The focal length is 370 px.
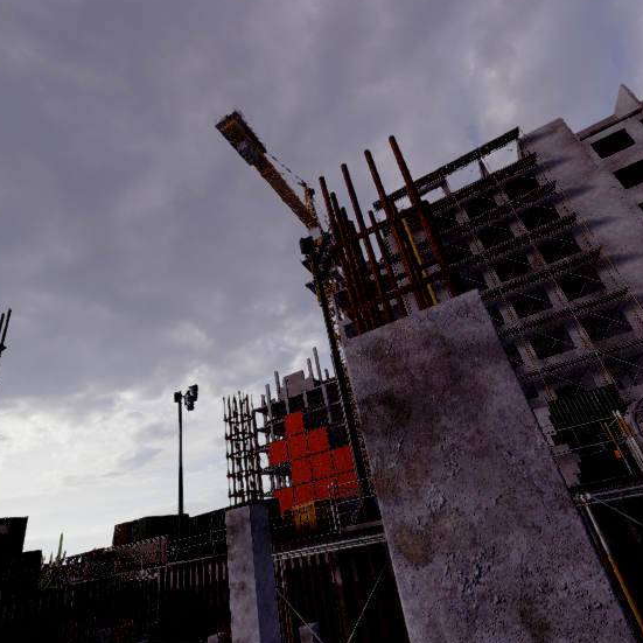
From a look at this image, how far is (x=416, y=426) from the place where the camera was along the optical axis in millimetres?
1387

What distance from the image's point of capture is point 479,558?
3.75 feet

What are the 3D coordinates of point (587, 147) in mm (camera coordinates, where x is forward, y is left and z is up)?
(36222, -25202, 16331)

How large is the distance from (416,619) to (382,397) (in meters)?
0.73

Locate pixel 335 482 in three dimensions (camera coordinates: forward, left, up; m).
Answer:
(57.51, -2.27, -25.42)

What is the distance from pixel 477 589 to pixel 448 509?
23cm

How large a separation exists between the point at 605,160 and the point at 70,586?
5513 centimetres

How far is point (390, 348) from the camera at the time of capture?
1557 mm

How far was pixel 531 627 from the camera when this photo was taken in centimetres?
103

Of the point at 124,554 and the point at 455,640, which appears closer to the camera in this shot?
the point at 455,640

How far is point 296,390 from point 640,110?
62476 millimetres

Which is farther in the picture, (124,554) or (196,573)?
(124,554)

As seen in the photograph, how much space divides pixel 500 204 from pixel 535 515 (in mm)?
42707

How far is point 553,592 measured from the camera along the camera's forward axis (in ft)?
3.39

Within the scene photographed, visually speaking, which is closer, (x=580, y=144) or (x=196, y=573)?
(x=196, y=573)

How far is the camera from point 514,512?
3.76ft

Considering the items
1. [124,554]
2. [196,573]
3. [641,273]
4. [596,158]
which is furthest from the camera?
[124,554]

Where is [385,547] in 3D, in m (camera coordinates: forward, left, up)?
(9.70, -1.73, -6.07)

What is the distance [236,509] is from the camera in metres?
7.23

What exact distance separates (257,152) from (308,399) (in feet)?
144

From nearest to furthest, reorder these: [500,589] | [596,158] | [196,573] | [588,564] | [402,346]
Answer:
[588,564], [500,589], [402,346], [196,573], [596,158]

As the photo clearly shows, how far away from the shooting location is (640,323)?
2889cm

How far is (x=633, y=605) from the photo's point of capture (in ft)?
20.2
